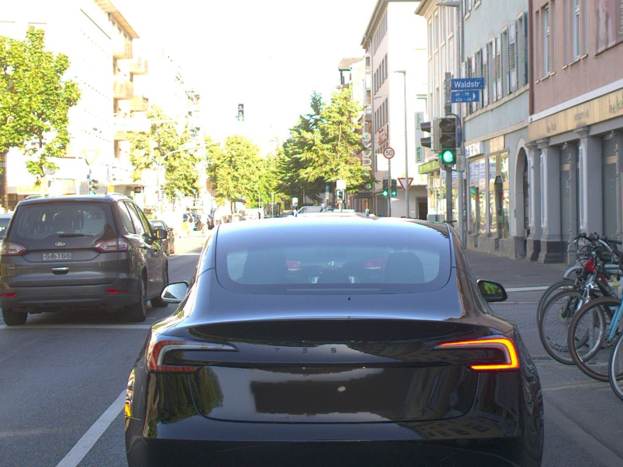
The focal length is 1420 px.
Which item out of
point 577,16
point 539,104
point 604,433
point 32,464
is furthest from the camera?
point 539,104

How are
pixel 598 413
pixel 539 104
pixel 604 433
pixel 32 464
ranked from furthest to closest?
pixel 539 104
pixel 598 413
pixel 604 433
pixel 32 464

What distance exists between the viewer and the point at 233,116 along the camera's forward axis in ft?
210

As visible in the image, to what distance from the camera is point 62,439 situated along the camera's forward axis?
9490 millimetres

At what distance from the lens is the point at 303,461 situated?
18.0 ft

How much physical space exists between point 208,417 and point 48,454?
3659 millimetres

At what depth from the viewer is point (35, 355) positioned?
14974 mm

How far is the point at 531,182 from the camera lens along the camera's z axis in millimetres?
42247

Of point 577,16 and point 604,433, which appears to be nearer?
point 604,433

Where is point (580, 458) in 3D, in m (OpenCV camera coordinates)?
(1.62, 1.35, 8.56)

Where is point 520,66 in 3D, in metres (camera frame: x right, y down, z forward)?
(6.51, -5.20, 44.23)

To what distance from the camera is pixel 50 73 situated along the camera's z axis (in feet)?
145

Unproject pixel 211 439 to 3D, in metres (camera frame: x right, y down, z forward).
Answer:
(-0.39, 0.81, 5.60)

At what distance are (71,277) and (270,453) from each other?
12487mm

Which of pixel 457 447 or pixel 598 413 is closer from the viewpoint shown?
pixel 457 447

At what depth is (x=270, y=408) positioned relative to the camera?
17.5 ft

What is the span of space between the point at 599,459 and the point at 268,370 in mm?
3603

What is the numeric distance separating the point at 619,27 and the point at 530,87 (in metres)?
11.8

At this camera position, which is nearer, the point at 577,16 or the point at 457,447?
the point at 457,447

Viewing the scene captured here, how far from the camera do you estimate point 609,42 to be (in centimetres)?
3036

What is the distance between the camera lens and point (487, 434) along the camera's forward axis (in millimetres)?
5633

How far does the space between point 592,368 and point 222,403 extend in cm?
669

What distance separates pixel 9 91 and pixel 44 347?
28.8 m
